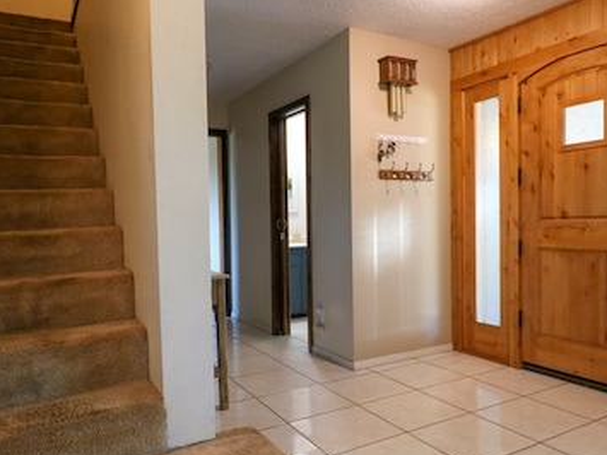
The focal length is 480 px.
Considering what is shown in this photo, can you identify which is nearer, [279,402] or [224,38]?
[279,402]

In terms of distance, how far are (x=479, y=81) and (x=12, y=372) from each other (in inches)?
133

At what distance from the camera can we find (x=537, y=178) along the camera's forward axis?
3.19 metres

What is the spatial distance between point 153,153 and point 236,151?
3.55 meters

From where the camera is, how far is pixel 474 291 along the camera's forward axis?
3.67 m

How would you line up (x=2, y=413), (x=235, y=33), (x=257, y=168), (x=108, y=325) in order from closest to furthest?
1. (x=2, y=413)
2. (x=108, y=325)
3. (x=235, y=33)
4. (x=257, y=168)

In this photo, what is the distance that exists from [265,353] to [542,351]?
2097 mm

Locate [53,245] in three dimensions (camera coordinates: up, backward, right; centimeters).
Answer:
(-9, -233, -114)

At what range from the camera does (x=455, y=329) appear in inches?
150

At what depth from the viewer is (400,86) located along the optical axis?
3577 millimetres

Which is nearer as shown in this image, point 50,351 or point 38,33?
point 50,351

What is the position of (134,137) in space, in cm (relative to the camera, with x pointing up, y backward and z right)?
(38, -216, -71)

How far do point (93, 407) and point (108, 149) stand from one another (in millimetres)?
1506

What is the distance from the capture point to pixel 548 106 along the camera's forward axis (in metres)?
3.12

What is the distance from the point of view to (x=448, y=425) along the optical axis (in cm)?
237

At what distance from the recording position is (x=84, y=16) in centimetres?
364

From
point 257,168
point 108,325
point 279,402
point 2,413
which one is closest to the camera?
point 2,413

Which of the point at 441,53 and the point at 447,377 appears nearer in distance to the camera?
the point at 447,377

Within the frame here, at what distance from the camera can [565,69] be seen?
3008 mm

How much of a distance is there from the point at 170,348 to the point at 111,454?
0.41 m

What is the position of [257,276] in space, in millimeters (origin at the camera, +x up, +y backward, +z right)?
(-505, -4958, -451)

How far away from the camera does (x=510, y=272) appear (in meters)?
3.35

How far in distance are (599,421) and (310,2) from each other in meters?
2.90
